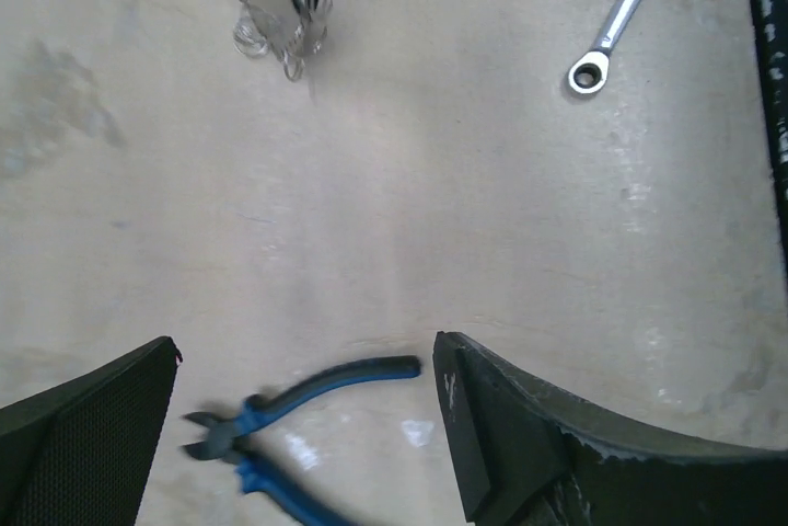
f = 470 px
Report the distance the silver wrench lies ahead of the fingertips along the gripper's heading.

I'd say 0.158 m.

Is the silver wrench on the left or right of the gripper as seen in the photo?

Confirmed: right.

